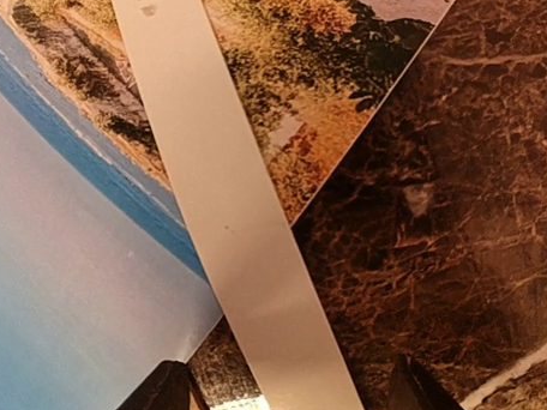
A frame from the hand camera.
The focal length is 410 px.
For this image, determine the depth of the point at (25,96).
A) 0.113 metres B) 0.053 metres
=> A)
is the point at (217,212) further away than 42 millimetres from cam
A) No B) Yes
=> B)
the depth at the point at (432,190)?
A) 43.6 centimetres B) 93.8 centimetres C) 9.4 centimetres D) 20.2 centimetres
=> C)
